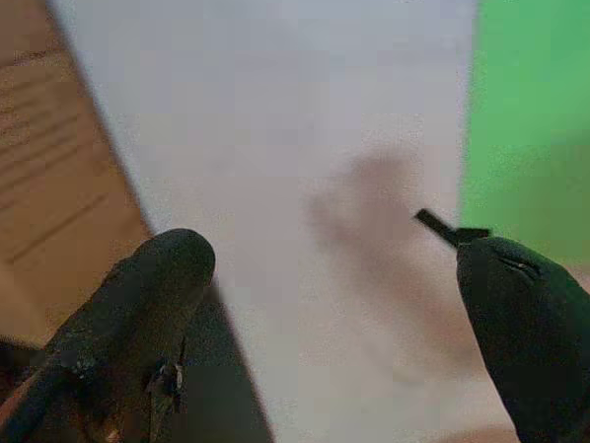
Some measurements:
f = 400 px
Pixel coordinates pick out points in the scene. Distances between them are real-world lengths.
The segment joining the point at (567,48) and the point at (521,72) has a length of 0.032 m.
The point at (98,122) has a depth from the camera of 0.456 m.
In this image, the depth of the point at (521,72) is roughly 0.312 m.
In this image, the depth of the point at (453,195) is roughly 0.388 m.
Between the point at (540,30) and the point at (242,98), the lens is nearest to the point at (540,30).
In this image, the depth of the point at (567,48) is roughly 0.294 m.
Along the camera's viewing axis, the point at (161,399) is 0.071 m out.
